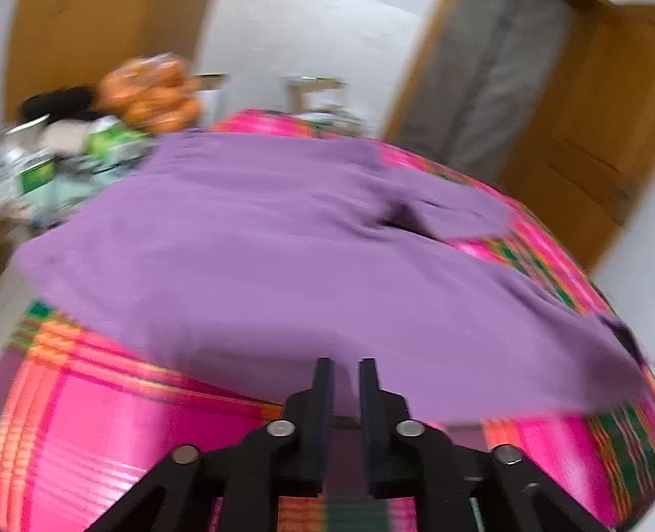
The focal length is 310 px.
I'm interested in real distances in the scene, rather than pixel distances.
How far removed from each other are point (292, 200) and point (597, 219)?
3.990 feet

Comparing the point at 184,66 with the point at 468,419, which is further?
the point at 184,66

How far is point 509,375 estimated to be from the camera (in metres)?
0.194

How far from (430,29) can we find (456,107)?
55.8 centimetres

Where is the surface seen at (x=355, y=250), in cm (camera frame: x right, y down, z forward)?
(2.2, -1.3, 25.2)

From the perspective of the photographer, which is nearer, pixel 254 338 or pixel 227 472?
pixel 227 472

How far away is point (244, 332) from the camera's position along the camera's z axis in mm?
166

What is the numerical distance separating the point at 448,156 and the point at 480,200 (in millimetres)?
1429

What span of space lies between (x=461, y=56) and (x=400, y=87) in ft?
1.715

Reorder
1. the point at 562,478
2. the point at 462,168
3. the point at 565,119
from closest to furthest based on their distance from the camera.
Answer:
the point at 562,478
the point at 565,119
the point at 462,168

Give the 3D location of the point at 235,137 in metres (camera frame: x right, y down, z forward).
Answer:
(-0.122, -0.168, 0.374)

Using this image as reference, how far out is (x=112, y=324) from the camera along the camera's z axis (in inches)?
5.88

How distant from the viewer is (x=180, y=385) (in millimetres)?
141

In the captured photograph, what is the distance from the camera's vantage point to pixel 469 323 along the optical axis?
0.226 m

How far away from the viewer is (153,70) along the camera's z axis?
581 millimetres

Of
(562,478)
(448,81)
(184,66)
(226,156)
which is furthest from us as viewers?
(448,81)

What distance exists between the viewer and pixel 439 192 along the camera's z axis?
0.433 m

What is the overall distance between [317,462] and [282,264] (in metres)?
0.161

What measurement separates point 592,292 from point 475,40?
157.5 centimetres

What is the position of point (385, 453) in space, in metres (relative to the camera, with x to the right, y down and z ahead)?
(0.014, 0.048, 0.069)

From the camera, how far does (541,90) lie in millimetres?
1353

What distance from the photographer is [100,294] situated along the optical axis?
156 millimetres
